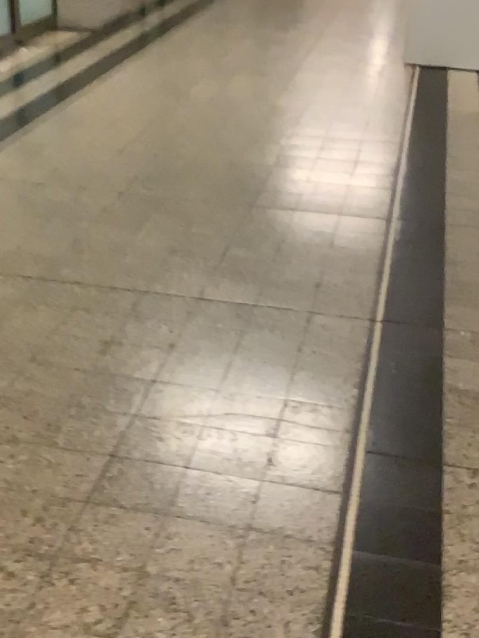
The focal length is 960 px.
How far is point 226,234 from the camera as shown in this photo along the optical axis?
3.92 m

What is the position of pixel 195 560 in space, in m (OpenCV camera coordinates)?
(-0.10, 0.54, 2.17)

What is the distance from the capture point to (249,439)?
2.61 m

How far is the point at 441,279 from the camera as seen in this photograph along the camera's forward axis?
363cm

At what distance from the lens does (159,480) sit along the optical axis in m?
2.44

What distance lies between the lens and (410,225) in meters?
4.11

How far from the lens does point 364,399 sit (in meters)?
2.82

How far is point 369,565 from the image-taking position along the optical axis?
2186 millimetres

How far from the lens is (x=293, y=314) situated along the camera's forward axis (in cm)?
328

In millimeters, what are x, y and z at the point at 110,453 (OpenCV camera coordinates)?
(-342, 355, 2529)

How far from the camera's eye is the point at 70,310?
3256 millimetres

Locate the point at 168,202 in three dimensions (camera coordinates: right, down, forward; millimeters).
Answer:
(-317, -519, 4254)
